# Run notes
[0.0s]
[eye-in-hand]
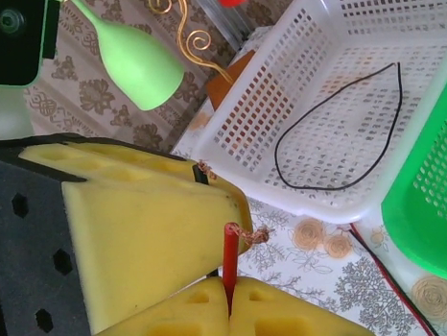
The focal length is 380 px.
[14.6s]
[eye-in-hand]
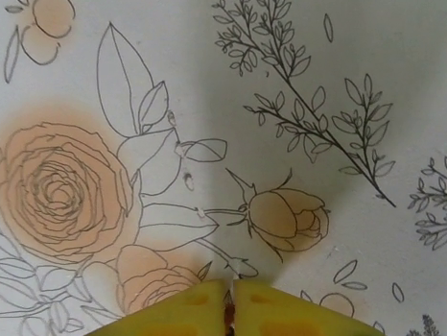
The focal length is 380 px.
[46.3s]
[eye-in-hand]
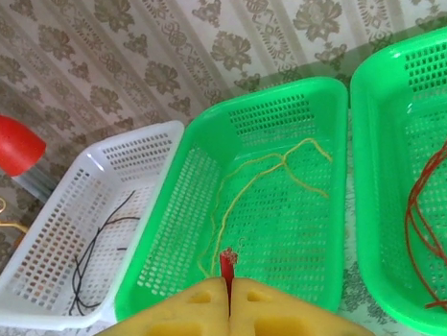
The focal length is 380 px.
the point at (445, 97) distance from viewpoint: 49.9 cm
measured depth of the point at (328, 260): 33.9 cm
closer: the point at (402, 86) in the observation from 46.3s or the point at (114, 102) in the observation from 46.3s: The point at (402, 86) in the observation from 46.3s
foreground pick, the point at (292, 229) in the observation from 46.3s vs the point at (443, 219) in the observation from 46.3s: The point at (443, 219) in the observation from 46.3s
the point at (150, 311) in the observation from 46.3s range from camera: 7.6 cm
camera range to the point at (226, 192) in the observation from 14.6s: 9.0 cm
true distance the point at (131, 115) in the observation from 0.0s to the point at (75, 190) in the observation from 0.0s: 69.0 cm
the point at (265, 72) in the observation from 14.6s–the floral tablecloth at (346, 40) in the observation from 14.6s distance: 1.8 cm
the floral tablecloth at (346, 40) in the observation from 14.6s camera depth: 7.8 cm
